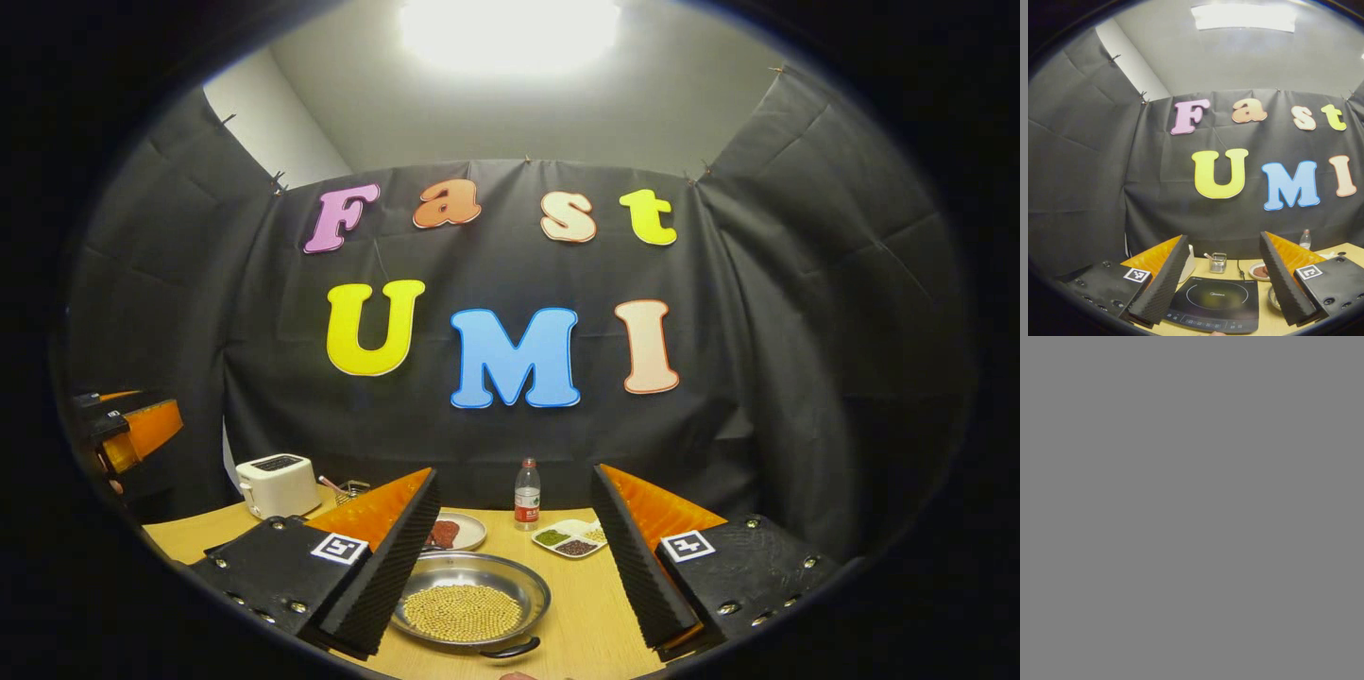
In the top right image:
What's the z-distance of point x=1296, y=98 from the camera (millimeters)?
928 mm
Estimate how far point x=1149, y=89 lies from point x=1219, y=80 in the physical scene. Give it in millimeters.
1212 mm
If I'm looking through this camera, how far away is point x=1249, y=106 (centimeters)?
100.7 cm
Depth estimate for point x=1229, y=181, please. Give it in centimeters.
88.9 cm
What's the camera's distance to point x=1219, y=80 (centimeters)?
219.4 cm
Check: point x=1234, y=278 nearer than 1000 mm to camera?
yes
